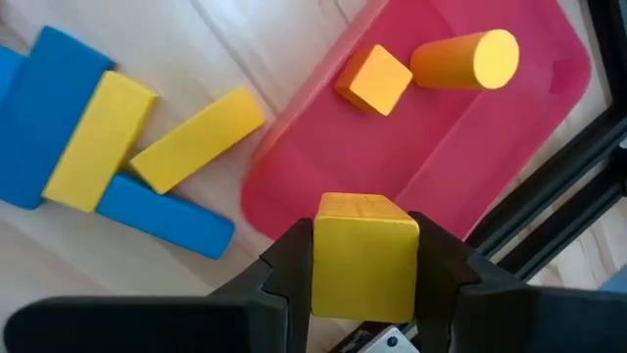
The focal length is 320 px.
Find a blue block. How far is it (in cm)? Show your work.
Pixel: (162, 215)
Edges: (106, 191), (228, 244)
Apparent span = √((228 - 106)² + (244 - 191)²) = 133 px
True span ≈ 7.5 cm
Distance = focal length × true span / apparent span = 320 × 7.5 / 133 = 18.0 cm
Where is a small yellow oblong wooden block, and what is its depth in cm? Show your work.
Pixel: (220, 126)
Edges: (143, 179), (255, 101)
Apparent span = √((255 - 143)² + (179 - 101)²) = 136 px
True span ≈ 7.6 cm
Distance = focal length × true span / apparent span = 320 × 7.6 / 136 = 17.9 cm
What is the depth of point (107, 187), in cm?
17.4
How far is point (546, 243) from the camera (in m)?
0.290
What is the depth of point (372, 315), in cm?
8.9
